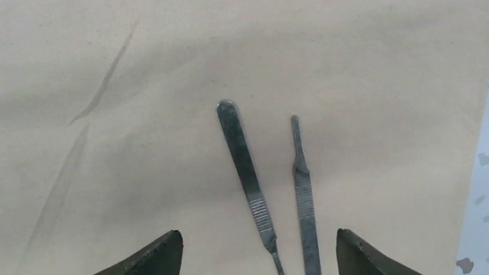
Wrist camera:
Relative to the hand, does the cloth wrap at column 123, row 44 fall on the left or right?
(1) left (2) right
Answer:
1
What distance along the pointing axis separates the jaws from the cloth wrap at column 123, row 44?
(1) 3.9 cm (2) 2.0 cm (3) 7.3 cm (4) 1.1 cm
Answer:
3
